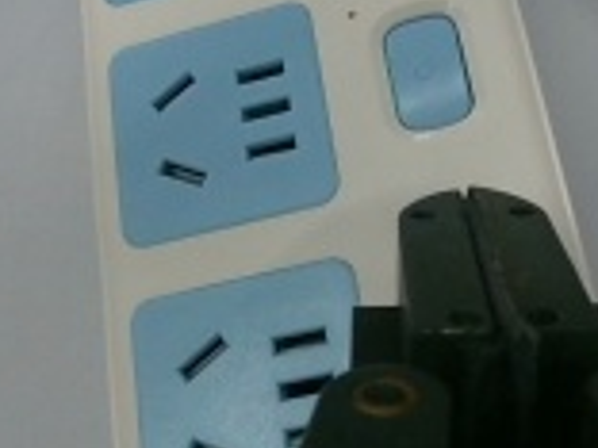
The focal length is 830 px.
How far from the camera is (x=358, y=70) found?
4.92 inches

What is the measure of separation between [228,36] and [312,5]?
14 mm

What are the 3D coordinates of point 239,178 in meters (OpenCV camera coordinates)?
(-0.008, -0.007, 0.126)

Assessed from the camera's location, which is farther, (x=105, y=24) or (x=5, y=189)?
(x=5, y=189)

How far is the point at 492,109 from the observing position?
11.7cm

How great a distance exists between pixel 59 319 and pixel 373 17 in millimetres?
84

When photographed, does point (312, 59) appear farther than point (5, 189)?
No

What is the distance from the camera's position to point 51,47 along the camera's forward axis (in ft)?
0.594

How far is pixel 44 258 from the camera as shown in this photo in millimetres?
168

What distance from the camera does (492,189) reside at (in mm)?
113

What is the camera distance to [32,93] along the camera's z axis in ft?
0.587

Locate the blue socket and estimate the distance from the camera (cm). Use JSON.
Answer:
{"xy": [228, 384], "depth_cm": 11.8}

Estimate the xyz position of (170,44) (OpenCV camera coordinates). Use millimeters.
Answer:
(-20, -29, 136)

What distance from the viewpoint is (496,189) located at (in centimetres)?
11.3

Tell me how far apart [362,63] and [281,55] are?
0.013m

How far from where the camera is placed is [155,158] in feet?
0.429

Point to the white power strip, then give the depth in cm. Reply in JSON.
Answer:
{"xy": [162, 155], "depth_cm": 13.1}

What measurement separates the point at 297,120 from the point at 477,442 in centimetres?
6.3

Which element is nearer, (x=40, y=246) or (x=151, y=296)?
(x=151, y=296)
